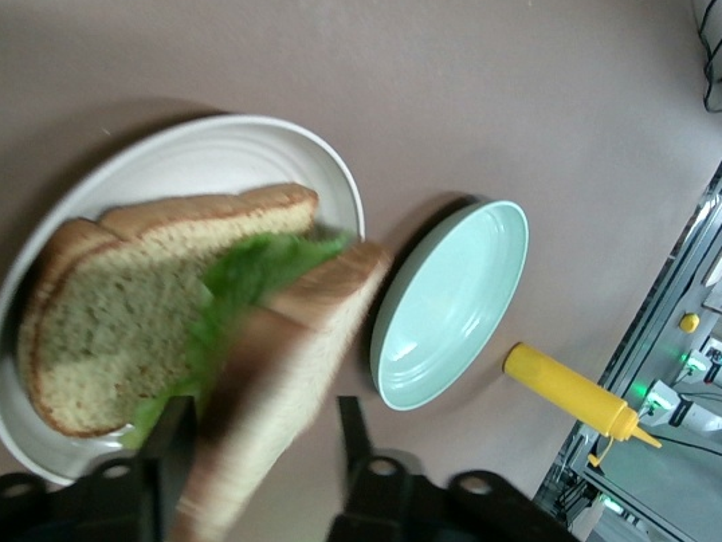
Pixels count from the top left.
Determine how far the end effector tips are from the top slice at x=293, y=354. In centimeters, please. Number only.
3.1
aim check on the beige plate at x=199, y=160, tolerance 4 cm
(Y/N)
N
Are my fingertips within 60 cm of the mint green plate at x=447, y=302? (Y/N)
Y
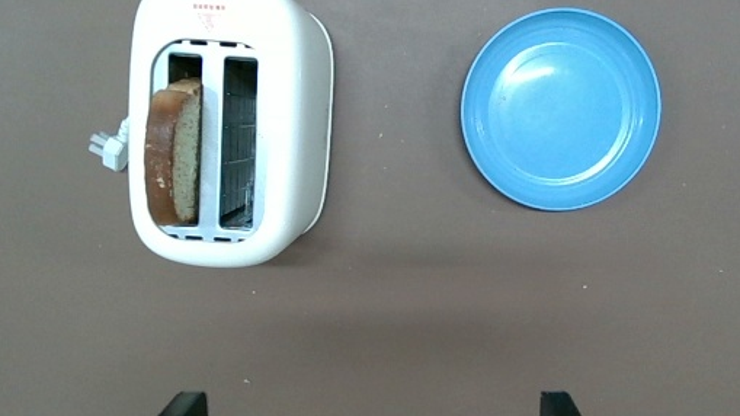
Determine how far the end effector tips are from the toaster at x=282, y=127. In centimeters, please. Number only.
28.7
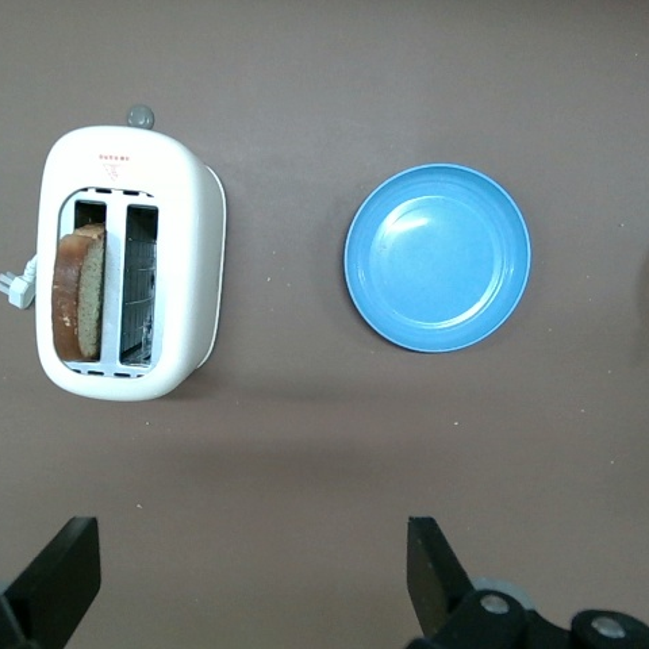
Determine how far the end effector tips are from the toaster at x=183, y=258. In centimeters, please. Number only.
28.6
